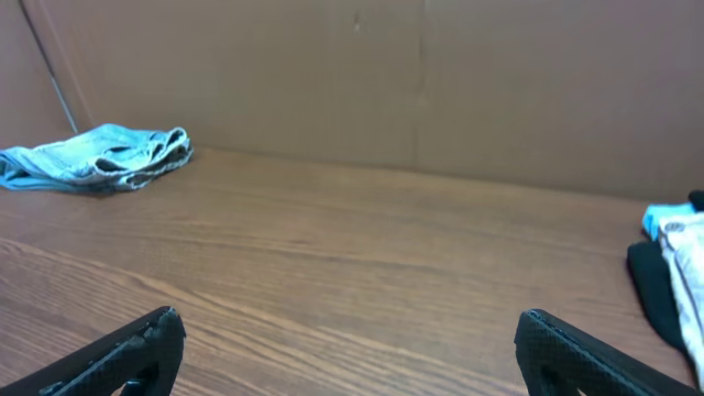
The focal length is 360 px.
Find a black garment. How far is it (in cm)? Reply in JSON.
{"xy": [649, 268], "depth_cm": 35.9}
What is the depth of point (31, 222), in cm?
50.2
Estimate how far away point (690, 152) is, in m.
0.483
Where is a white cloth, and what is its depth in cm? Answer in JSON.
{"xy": [680, 227], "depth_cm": 38.3}
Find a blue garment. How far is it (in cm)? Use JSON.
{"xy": [658, 212], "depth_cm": 43.5}
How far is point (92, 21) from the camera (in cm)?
71.6
